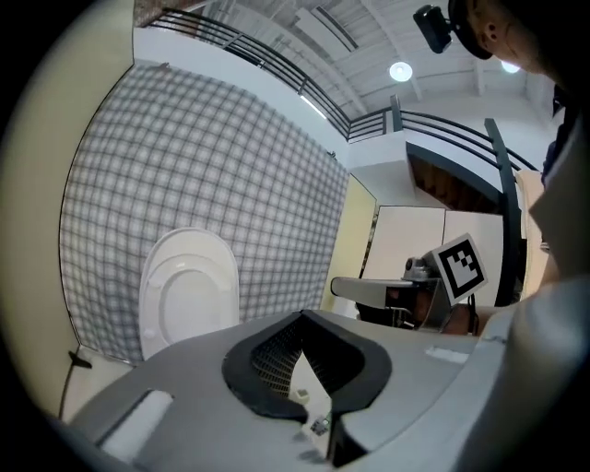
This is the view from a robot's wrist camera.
Question: Does the spot at (290, 186) sit beyond the 5 ft mark from the camera? True or false?
Answer: False

Question: Let me know the depth of the spot at (416, 182).
Answer: About 7.2 ft

Question: Is the spot at (399, 131) at less than 3 ft from the camera? True or false?
Answer: False

Question: Between the spot at (176, 168) and the spot at (400, 250), which is at greater depth?
Answer: The spot at (400, 250)

Question: What's the depth of the spot at (386, 183) in this frame?
Answer: About 7.4 ft

Question: Please report the distance between the lens and the spot at (202, 261).
Answer: About 1.3 ft

